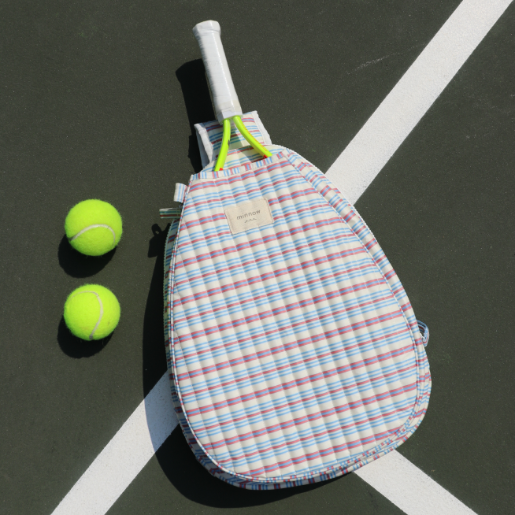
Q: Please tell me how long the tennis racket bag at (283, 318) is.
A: Roughly 48.0 cm.
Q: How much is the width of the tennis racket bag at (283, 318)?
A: Roughly 24.8 cm.
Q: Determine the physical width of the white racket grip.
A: Roughly 2.5 cm.
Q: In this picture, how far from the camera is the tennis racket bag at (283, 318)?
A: Roughly 54.1 cm.
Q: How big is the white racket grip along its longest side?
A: Roughly 10.9 cm.
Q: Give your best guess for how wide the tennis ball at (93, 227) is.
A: Roughly 6.4 cm.
